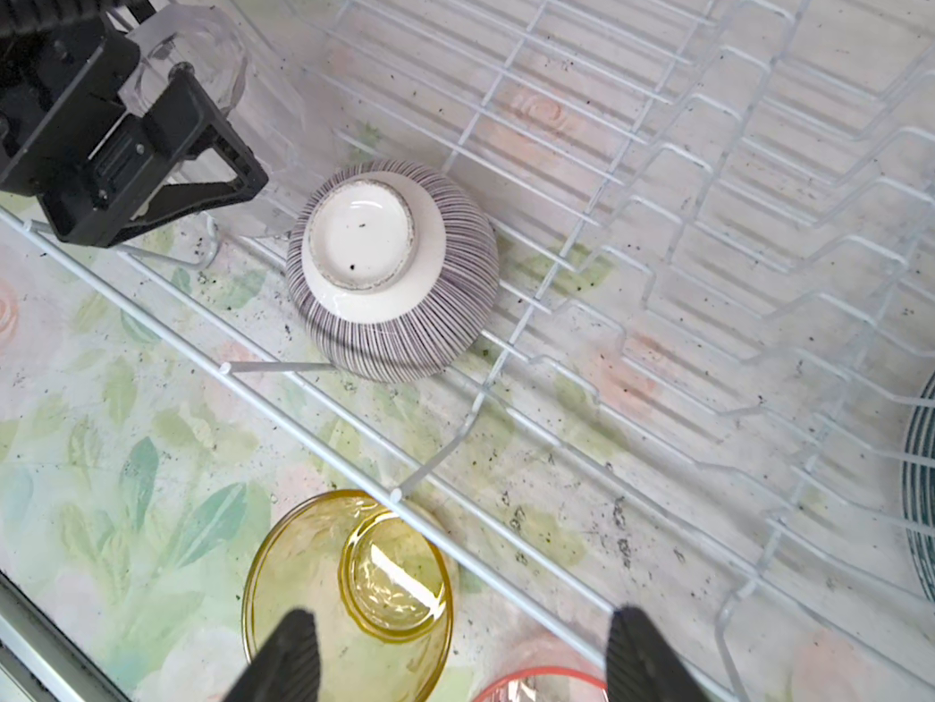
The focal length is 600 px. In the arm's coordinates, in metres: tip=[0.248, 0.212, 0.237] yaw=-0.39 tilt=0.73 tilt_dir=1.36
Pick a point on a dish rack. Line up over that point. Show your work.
Dish rack: at (672, 4)
Spot straight below the gripper: (524, 515)
Offset right in the picture ≈ 0.098 m
Offset up in the picture ≈ 0.275 m
Picture right, in the arm's axes = (cos(yaw), sin(yaw)) = (cos(-0.39), sin(-0.39)) = (0.925, -0.380)
Picture up, in the arm's axes = (-sin(yaw), cos(yaw)) = (0.380, 0.925)
Move = offset right × picture right + offset up × picture up = 0.098 × (0.925, -0.380) + 0.275 × (0.380, 0.925) = (0.195, 0.217) m
Target = tip + move = (0.248, 0.212) + (0.195, 0.217) = (0.443, 0.429) m
Distance to move = √(0.195² + 0.217²) = 0.292 m
Lined up before the move (within 0.02 m)? 0.292 ≥ 0.02, so no
